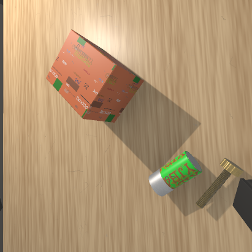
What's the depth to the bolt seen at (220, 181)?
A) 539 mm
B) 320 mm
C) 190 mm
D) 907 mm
C
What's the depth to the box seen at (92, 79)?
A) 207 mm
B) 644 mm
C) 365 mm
A
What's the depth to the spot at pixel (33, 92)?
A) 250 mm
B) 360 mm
B
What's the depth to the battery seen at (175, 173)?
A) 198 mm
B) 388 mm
A
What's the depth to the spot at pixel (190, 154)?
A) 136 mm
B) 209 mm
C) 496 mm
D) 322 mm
B
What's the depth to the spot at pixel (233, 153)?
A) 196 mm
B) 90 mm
A
